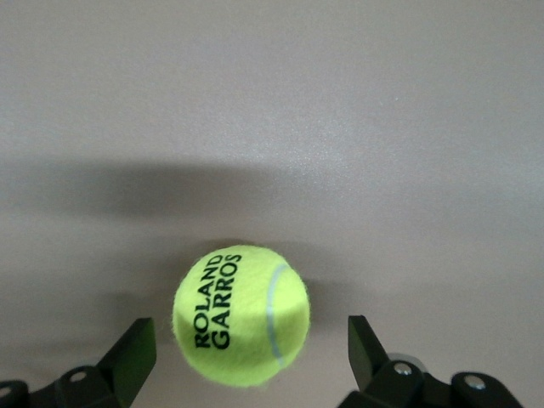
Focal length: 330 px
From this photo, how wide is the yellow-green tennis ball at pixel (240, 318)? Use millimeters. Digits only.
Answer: 63
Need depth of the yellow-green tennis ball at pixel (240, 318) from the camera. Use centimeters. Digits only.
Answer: 13.7
